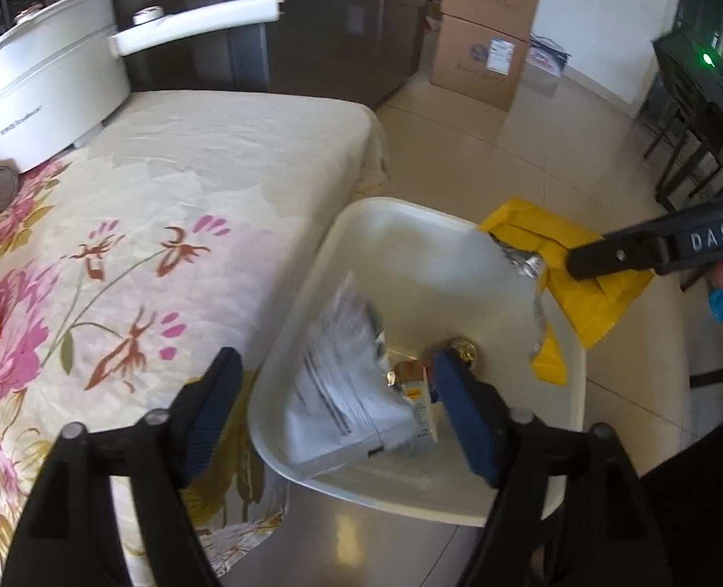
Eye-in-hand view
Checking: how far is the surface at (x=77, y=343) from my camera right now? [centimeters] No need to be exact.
Maybe 12 cm.

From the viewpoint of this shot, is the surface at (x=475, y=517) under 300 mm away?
Yep

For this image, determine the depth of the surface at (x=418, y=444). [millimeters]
It's about 335 mm away.

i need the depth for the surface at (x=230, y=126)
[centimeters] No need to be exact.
About 23 cm.

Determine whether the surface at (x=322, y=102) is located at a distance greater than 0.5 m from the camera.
Nope

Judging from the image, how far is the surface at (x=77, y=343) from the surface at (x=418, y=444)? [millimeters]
About 342 mm, straight-line.

